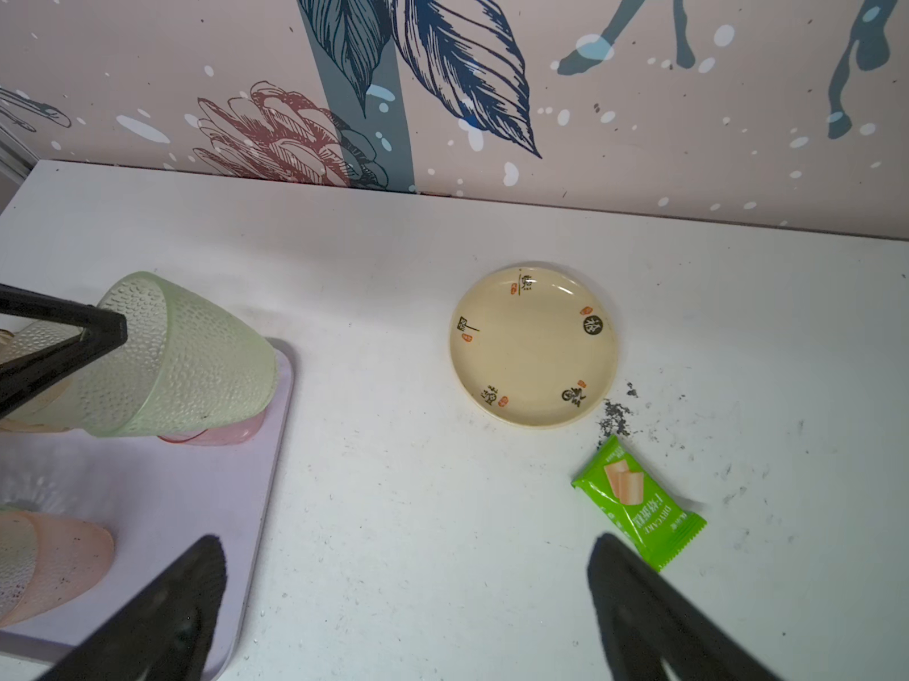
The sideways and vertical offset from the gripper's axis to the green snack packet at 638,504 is 17.9 cm right and 15.5 cm down.
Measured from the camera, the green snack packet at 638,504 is 29.5 cm away.
